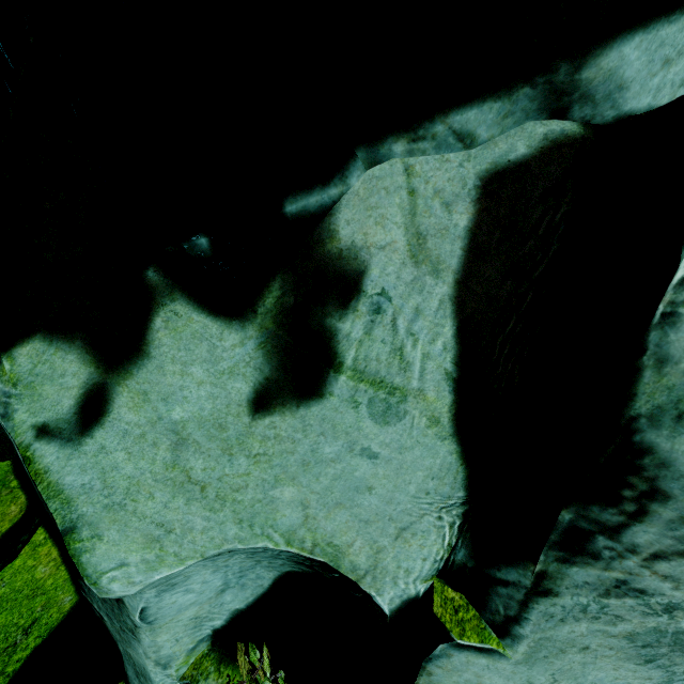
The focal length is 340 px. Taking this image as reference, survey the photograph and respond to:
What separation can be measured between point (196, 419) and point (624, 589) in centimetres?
161

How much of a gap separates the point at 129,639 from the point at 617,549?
9.37ft

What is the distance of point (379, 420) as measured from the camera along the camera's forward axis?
1.34 meters

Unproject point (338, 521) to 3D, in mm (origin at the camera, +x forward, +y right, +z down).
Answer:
(1408, -15, 737)

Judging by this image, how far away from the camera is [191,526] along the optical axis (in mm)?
1406

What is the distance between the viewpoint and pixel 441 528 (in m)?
1.40

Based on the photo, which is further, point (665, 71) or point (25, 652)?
point (25, 652)

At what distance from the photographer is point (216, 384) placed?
1322 millimetres

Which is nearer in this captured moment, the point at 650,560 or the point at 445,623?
the point at 650,560

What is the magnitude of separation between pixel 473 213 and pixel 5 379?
6.17ft

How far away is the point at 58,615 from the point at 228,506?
141 inches

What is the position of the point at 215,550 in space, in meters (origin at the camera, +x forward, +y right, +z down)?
(1.44, -0.53, 0.88)

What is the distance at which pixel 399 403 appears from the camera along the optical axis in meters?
1.33

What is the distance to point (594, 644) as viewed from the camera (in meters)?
1.28

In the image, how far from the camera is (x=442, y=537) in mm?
1412

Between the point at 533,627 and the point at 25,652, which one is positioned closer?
the point at 533,627

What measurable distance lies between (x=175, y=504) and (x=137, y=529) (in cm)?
18

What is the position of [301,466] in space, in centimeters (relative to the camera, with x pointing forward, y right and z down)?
(137, -16, 50)

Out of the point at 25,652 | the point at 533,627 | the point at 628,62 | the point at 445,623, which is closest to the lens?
the point at 628,62

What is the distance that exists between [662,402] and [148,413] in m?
1.69

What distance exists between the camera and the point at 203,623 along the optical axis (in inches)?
91.0

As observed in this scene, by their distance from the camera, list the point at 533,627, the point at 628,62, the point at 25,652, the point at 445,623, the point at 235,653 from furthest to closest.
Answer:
the point at 25,652
the point at 235,653
the point at 445,623
the point at 533,627
the point at 628,62

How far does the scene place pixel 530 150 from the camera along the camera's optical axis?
3.90 ft
